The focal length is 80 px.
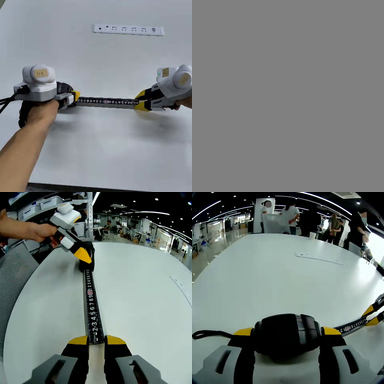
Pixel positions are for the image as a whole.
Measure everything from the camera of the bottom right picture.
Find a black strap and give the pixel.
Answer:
(207, 333)

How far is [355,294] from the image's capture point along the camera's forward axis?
25.3 centimetres

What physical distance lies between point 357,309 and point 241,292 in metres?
0.359

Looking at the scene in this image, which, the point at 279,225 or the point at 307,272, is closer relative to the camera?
the point at 307,272

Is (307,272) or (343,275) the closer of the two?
(307,272)

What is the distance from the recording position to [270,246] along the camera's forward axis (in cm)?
46.0

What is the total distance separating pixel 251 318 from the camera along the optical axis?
0.518ft

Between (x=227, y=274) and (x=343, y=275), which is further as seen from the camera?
(x=343, y=275)

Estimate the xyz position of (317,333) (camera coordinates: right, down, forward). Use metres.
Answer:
(0.030, 0.048, 0.075)

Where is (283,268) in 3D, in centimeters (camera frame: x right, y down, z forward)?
(-1.7, -7.2, 30.0)

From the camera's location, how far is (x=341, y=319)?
17.7 centimetres

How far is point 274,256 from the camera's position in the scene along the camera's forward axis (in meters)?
0.360

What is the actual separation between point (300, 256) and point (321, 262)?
4.52 inches

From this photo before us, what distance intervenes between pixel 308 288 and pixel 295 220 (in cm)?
214.4

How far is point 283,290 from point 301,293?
5.0 centimetres

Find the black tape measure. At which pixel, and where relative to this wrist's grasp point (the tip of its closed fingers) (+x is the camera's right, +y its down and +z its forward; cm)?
(287,333), offset (-0.6, -2.0, -4.8)

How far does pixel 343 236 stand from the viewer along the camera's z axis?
3.210 meters

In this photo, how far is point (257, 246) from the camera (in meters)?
0.456

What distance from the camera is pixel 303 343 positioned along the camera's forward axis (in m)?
0.061
